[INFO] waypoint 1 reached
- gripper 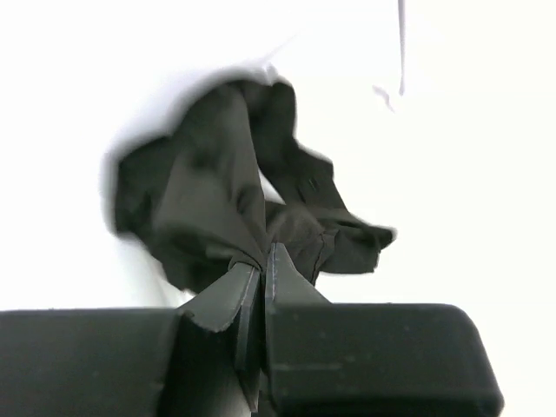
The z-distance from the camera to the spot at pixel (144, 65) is 55 cm.
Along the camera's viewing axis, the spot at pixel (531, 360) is 37 cm out.
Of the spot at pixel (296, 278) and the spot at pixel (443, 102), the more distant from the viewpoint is the spot at pixel (443, 102).
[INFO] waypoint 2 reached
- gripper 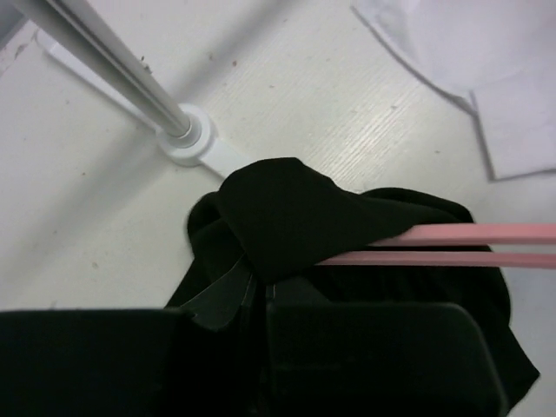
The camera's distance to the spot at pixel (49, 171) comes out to 36 cm.
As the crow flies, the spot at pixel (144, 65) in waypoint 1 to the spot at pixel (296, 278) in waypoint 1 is 57 cm.
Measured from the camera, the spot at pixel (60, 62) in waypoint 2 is 37 cm away.
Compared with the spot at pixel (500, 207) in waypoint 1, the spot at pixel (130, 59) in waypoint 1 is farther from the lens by 11 cm.
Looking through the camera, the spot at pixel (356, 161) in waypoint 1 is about 51 cm away.
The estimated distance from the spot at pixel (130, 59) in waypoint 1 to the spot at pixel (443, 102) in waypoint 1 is 48 cm.
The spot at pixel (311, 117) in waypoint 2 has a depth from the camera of 35 cm.
